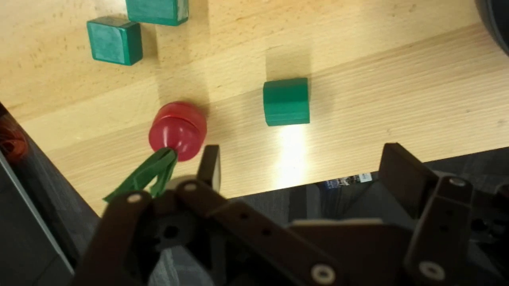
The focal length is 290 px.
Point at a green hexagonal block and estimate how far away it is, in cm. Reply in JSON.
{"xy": [286, 102], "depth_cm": 23.7}
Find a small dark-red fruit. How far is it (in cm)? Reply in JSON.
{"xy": [179, 129], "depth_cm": 25.1}
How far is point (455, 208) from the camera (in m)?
0.093
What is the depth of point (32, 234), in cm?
162.0
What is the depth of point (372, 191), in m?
1.391
